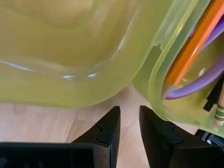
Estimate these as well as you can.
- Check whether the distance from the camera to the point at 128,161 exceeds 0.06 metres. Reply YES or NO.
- YES
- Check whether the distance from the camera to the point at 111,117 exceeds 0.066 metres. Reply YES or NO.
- YES
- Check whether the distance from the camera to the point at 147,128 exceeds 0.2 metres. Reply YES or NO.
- NO
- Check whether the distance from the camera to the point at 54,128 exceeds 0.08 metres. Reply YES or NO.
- YES
